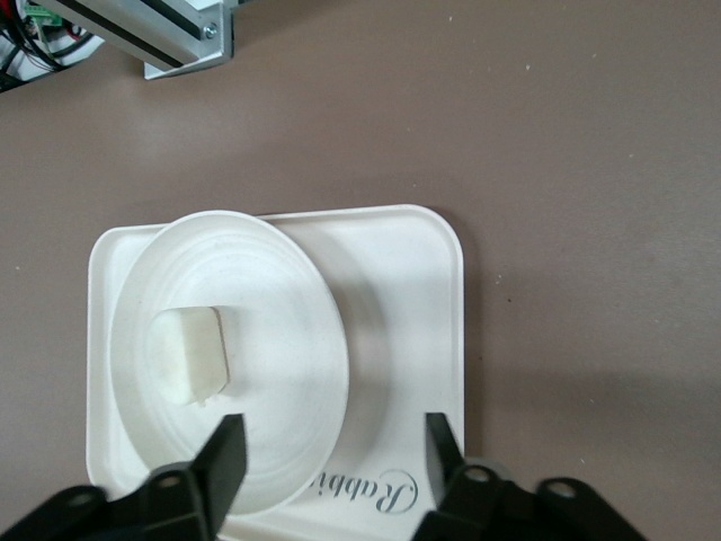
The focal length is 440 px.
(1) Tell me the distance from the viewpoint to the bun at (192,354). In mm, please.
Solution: 276mm
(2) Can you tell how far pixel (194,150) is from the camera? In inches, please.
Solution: 13.0in
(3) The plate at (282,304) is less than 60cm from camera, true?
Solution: Yes
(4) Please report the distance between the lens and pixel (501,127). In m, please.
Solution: 0.241m
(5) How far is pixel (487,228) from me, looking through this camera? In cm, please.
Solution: 24.3cm
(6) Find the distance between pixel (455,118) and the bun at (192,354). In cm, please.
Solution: 21.6cm
